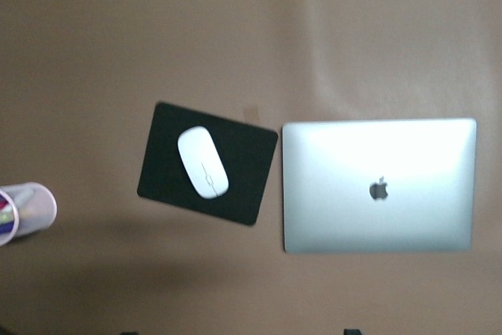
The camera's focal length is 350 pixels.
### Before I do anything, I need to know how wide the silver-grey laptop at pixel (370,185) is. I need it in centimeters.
About 21.1 centimeters.

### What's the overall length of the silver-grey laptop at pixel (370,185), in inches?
About 11.9 inches.

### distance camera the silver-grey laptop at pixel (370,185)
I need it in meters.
About 0.553 meters.

